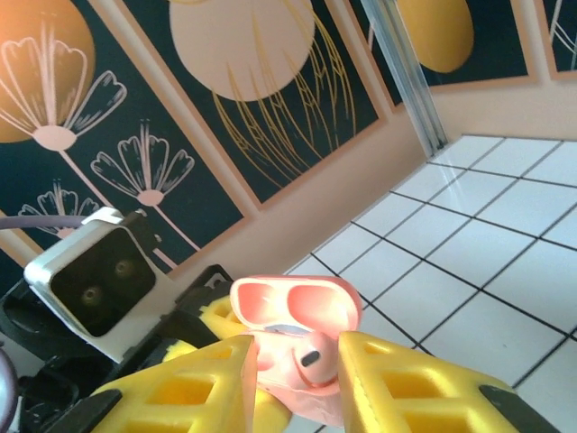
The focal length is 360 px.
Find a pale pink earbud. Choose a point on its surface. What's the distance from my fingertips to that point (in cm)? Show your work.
Where the fingertips would meet: at (296, 351), depth ≈ 9.3 cm
Pale pink earbud: at (309, 364), depth ≈ 10.9 cm
Ahead = object depth − fingertip depth = 10.9 − 9.3 = 1.6 cm
Right of the fingertips ≈ 0.4 cm
Down from the fingertips ≈ 1.0 cm
Straight-line distance = √(ahead² + right² + down²) = √(1.6² + 0.4² + 1.0²) = 1.9 cm
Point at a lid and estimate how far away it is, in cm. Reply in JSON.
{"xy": [293, 304], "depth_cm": 13.3}
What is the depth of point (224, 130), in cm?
65.1
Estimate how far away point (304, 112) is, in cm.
69.4
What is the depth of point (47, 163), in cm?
56.7
